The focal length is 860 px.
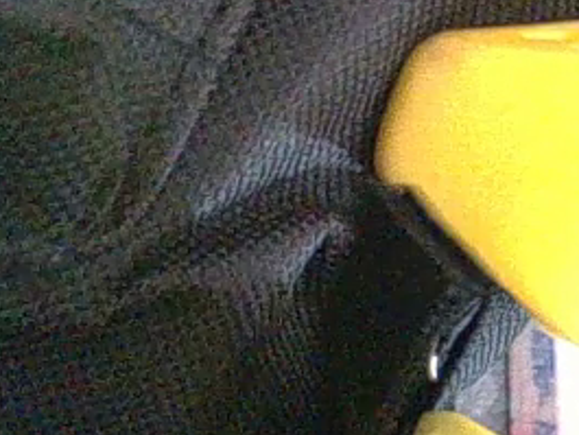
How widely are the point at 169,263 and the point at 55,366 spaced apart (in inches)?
0.50

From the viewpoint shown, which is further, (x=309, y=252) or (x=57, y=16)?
(x=309, y=252)

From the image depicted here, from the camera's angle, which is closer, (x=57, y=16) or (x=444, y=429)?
(x=57, y=16)

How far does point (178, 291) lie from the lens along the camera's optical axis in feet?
0.256

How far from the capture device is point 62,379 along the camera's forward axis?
3.01 inches

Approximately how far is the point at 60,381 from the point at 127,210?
0.016 m

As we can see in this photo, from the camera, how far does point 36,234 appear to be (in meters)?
0.070

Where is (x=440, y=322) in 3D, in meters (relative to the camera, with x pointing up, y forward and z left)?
(-0.010, 0.079, -0.014)

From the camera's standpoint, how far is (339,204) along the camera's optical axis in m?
0.083

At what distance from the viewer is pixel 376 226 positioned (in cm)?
8.3

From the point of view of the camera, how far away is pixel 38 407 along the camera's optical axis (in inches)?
3.00

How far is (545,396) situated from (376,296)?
0.768 feet

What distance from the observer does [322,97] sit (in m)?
0.078

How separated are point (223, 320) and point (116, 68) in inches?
1.01

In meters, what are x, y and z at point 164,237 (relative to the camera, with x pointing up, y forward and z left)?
(-0.002, 0.076, 0.011)

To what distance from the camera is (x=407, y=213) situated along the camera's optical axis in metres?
0.082

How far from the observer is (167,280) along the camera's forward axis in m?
0.077

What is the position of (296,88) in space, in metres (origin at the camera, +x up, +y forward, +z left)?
(0.011, 0.076, -0.001)
